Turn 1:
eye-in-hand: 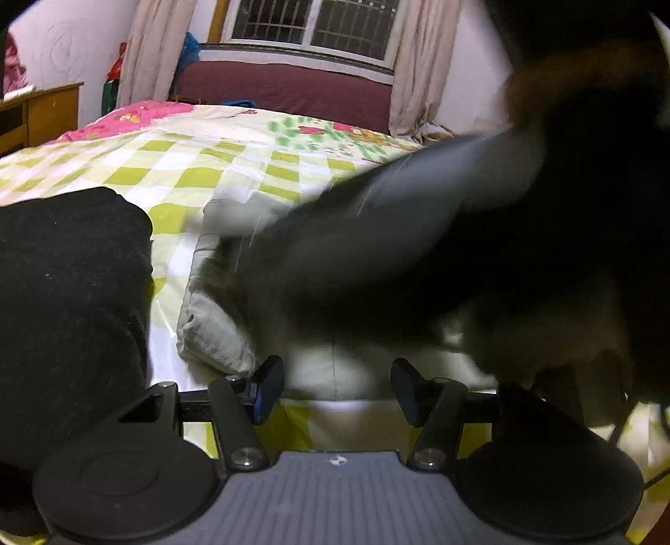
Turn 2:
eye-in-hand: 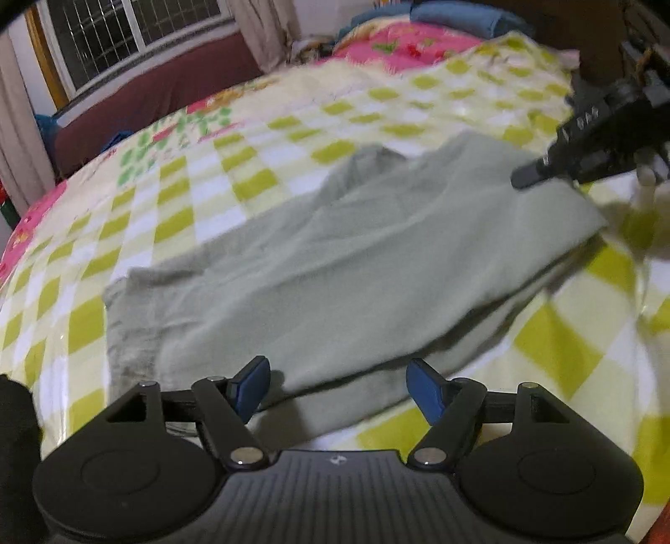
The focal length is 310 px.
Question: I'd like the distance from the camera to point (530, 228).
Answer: Maybe 179 mm.

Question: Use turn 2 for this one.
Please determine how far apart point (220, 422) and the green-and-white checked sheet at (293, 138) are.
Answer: About 460 mm apart.

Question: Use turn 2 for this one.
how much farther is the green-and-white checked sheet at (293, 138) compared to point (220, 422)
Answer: Something like 369 mm.

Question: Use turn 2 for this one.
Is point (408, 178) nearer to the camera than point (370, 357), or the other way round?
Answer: Point (370, 357) is the nearer one.

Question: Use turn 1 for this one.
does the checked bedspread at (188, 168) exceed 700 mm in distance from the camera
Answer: nope

